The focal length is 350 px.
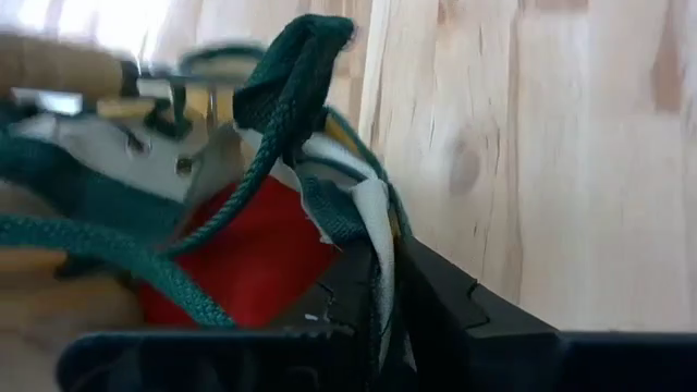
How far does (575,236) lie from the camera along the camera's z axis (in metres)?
0.185

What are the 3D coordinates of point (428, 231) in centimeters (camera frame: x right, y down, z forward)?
(4.4, 1.8, 20.0)

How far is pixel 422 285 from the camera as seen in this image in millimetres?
77

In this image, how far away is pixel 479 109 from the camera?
0.682 ft

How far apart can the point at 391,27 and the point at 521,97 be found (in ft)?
0.305

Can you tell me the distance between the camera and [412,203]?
0.670 feet

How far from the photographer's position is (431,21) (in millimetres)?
224

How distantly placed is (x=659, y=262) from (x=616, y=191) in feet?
0.133

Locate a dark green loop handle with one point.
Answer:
(290, 88)

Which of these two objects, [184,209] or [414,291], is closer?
[414,291]

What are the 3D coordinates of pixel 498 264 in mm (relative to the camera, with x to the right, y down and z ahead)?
(80, 35, 190)

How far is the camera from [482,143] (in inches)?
8.02

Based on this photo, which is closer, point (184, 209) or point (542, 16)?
point (184, 209)

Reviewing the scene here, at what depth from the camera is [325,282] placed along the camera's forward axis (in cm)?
7.5

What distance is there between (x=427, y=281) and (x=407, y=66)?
17.9cm

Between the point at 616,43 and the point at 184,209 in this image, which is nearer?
the point at 184,209

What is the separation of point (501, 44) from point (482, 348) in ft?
0.699

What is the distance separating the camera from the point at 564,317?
0.587ft
